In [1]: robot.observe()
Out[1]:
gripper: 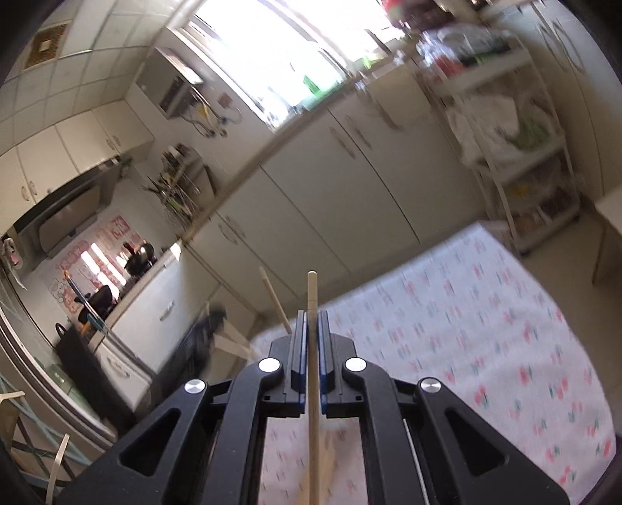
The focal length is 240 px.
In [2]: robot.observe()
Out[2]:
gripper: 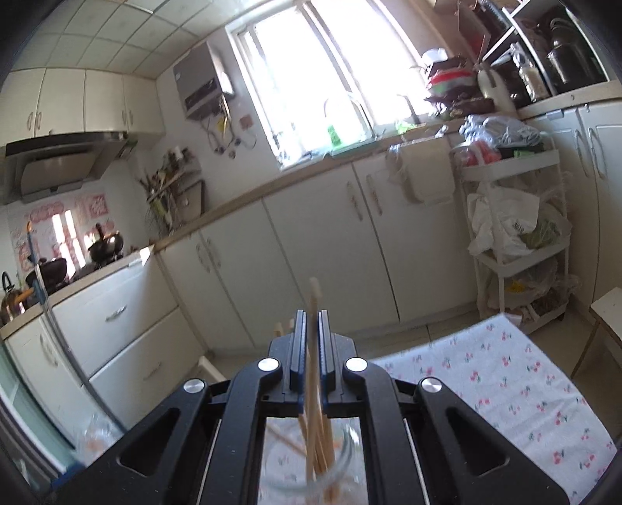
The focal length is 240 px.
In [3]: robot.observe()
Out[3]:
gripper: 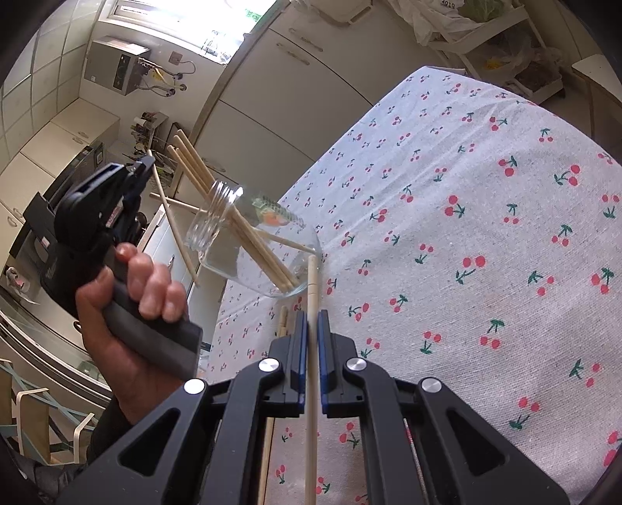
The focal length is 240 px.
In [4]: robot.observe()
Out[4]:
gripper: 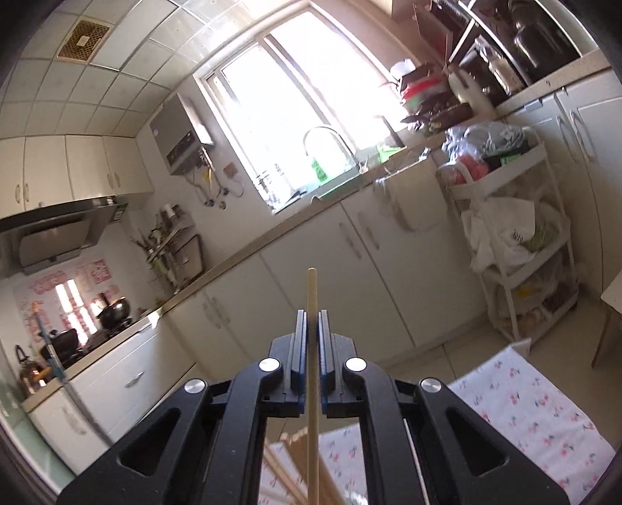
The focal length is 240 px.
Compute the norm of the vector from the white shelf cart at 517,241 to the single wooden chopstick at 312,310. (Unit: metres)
Roughly 0.649 m.
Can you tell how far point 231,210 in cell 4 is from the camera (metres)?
Roughly 1.495 m.
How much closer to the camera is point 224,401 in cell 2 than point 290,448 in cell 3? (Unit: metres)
0.070 m.
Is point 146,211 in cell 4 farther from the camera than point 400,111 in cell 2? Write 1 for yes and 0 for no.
1
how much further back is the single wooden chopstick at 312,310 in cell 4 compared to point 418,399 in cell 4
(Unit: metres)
Roughly 0.064 m.
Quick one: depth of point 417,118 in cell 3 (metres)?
Roughly 0.192 m.
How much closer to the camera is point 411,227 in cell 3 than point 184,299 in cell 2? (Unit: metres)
1.061 m.
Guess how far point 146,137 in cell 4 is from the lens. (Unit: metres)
Roughly 1.500 m.
